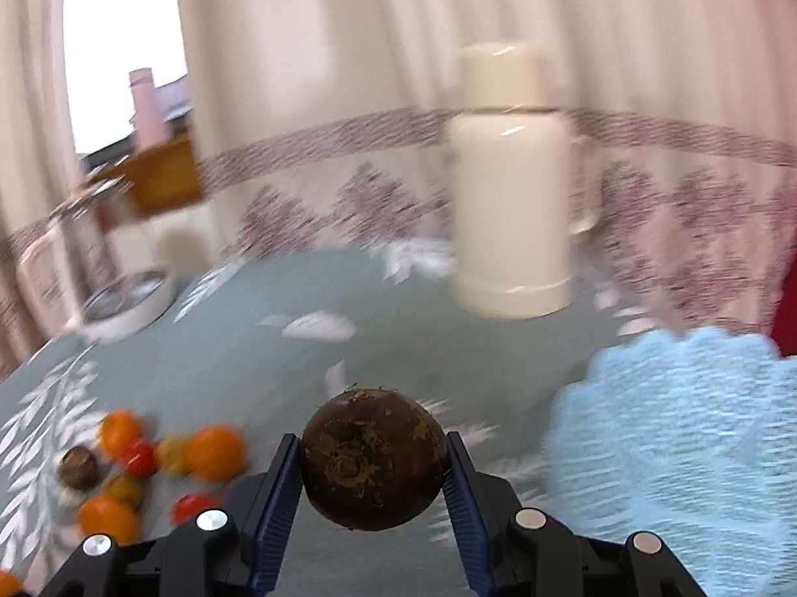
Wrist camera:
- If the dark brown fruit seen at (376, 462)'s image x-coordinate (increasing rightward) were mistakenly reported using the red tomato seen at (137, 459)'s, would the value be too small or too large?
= too small
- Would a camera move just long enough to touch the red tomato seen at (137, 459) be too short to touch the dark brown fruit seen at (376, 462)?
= no
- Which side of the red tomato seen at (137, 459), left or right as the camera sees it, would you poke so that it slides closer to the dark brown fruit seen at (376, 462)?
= left
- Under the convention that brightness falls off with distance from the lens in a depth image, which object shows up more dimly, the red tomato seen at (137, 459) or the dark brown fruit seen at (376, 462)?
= the red tomato
